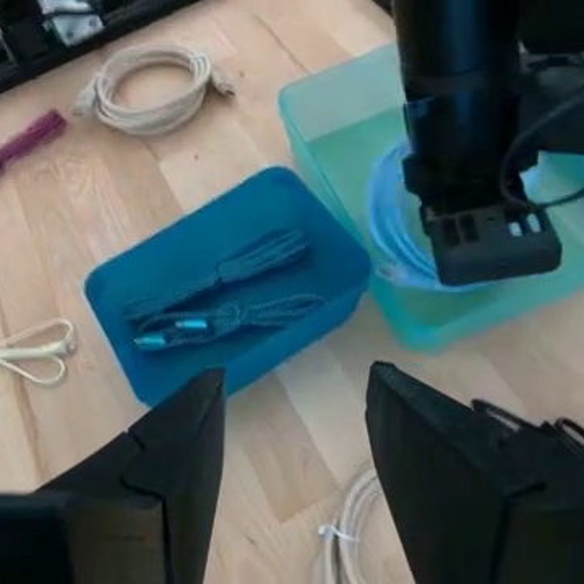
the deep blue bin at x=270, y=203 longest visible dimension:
20.3 centimeters
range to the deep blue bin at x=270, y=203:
44.1 centimeters
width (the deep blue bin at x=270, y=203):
13.2 centimeters
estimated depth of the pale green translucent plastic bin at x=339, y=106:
49.6 centimeters
